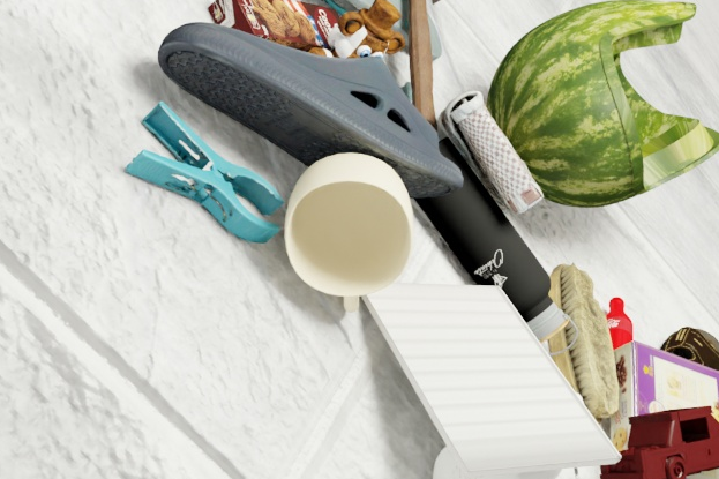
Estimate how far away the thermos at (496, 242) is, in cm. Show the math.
Opposite edges: (439, 145), (577, 340)
True size across the line of sight ≈ 22.7 cm
Size in pixels = √((577 - 439)² + (340 - 145)²) = 239 px
Focal length ≈ 1060 px
Distance from the camera = focal length × true size / size in pixels = 1060 × 22.7 / 239 = 100.7 cm
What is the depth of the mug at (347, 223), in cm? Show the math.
Opposite edges: (347, 153), (347, 313)
True size across the line of sight ≈ 12.5 cm
Size in pixels = 313 - 153 = 160 px
Distance from the camera = focal length × true size / size in pixels = 1060 × 12.5 / 160 = 82.8 cm
